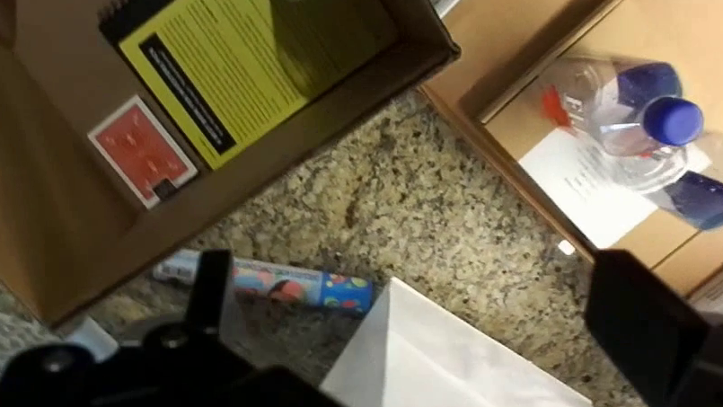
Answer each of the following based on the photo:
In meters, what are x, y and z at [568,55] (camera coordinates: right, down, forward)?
(0.181, -0.131, 0.606)

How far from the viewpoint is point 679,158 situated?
0.51 metres

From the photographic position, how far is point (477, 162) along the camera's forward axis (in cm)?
66.4

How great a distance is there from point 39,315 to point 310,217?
313mm

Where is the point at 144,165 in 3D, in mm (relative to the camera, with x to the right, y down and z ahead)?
(-210, -36, 618)

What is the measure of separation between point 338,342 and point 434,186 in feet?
0.65

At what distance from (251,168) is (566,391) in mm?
405

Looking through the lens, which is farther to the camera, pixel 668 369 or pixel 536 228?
pixel 536 228

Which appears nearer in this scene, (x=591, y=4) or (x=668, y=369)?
(x=668, y=369)

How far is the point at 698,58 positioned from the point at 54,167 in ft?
1.93

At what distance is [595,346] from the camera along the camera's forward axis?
734 millimetres

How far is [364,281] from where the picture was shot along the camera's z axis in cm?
67.7

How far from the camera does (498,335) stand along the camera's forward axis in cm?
72.3

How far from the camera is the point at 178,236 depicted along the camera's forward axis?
0.40 metres

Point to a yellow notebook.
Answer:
[227,60]

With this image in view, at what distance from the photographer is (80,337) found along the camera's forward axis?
55.9 cm

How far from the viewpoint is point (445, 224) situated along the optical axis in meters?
0.68

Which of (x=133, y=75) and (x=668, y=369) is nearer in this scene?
(x=668, y=369)
